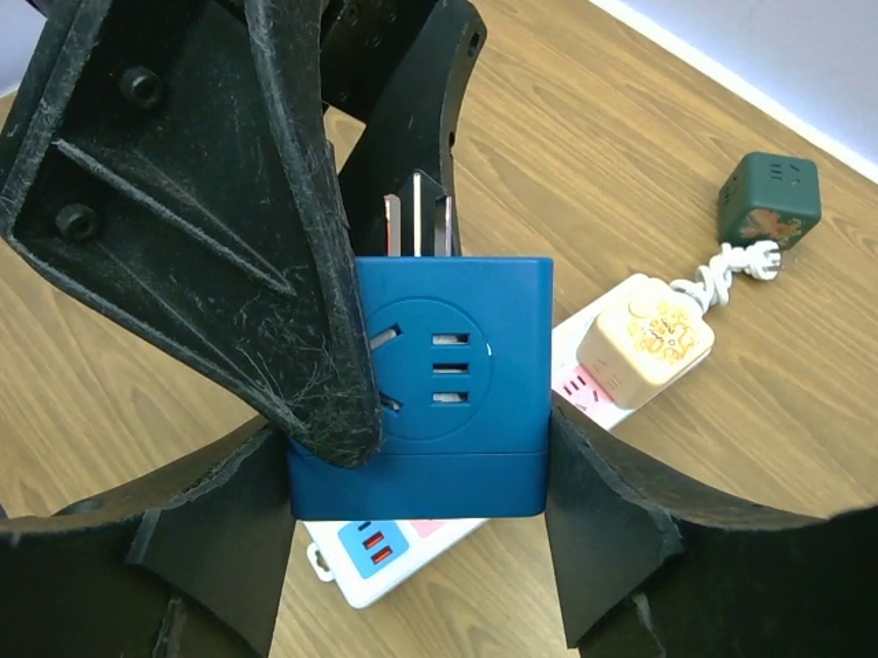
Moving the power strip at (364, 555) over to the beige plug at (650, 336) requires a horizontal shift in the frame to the right.
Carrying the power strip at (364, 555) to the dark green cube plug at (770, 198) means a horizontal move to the right in the frame.
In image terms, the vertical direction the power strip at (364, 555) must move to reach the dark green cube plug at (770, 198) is up.
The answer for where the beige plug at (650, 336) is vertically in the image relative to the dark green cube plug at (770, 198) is down.
